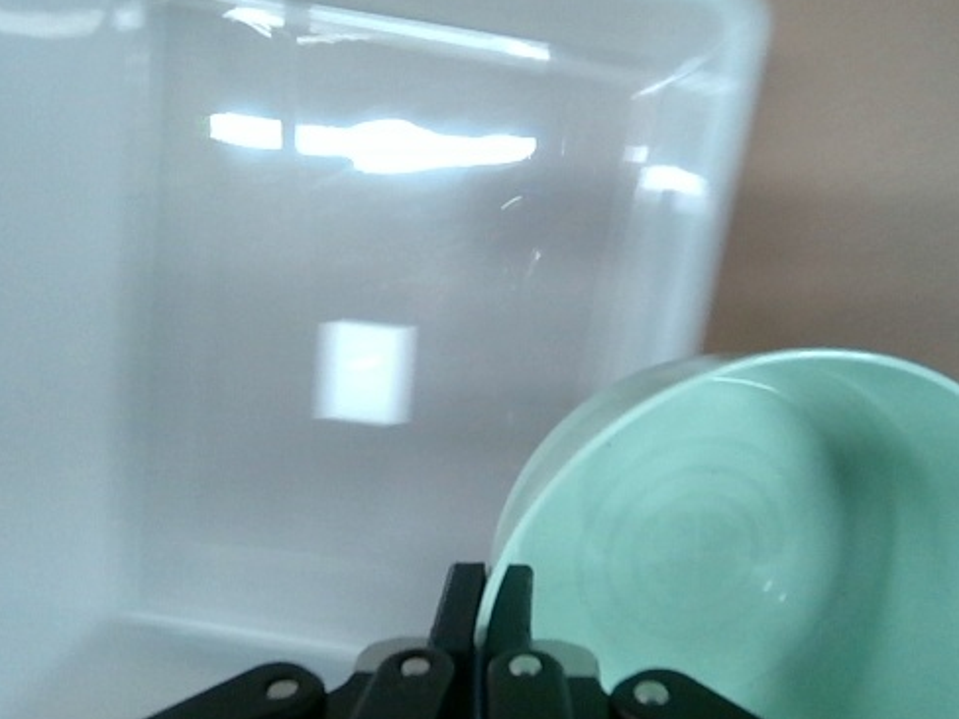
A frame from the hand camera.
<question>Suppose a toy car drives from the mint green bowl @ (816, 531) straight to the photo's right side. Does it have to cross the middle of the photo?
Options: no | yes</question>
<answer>no</answer>
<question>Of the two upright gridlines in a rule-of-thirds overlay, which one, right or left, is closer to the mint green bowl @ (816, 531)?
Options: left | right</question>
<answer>right</answer>
